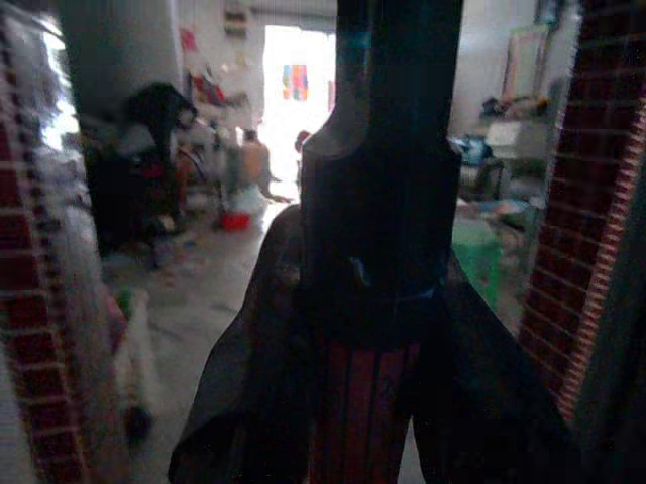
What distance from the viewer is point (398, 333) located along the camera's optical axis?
64 mm

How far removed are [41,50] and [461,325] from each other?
650 mm

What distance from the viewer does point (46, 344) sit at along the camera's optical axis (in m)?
0.527

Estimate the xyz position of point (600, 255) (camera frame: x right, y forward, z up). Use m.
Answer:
(0.528, 0.787, -0.027)

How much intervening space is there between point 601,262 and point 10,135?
3.141 feet

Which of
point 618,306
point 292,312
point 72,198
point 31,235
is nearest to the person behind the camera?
point 292,312

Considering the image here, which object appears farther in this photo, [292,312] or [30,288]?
[30,288]

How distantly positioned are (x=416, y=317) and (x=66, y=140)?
2.203ft

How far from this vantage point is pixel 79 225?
2.026 ft

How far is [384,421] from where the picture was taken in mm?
72

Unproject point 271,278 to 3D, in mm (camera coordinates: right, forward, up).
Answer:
(-10, 70, -6)

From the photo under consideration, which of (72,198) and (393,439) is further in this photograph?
(72,198)

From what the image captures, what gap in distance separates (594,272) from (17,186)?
95.1 cm

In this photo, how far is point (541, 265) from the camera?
36.34 inches

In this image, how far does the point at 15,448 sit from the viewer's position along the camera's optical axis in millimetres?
560

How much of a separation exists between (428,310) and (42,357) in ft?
2.045

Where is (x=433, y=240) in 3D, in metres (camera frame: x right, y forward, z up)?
(0.016, 0.063, 0.000)

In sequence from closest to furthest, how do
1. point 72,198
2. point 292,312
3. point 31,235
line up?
point 292,312 → point 31,235 → point 72,198

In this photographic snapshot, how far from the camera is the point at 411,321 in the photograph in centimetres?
6.4

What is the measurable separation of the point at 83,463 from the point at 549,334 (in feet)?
2.986

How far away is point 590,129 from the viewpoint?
0.799 metres

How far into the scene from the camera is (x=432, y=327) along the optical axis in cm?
6.4

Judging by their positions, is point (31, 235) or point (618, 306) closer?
point (31, 235)
